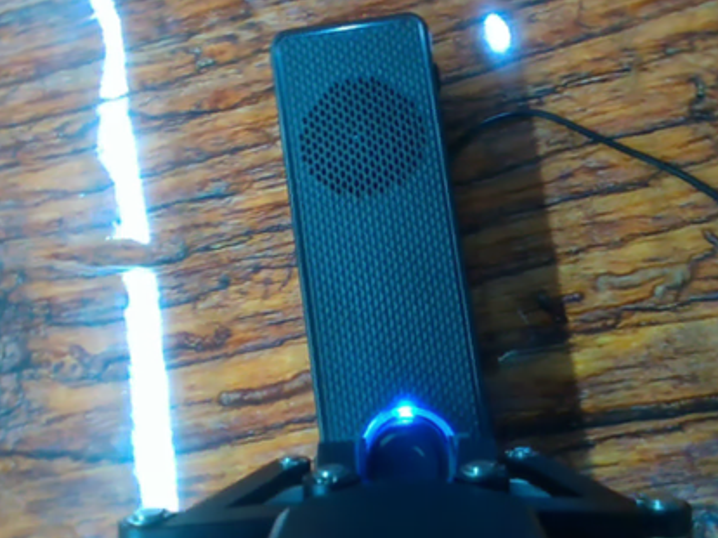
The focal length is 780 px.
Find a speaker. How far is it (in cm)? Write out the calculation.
Location: (377, 243)
Edges: (345, 23), (402, 412)
Span in pixels = √((402 - 345)² + (412 - 23)²) = 393 px
Physical span ≈ 13.9 cm
Distance from the camera = focal length × physical span / span in pixels = 780 × 13.9 / 393 = 27.6 cm
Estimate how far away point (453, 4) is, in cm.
34.1
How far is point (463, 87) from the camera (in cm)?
33.7
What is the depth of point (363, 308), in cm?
27.0
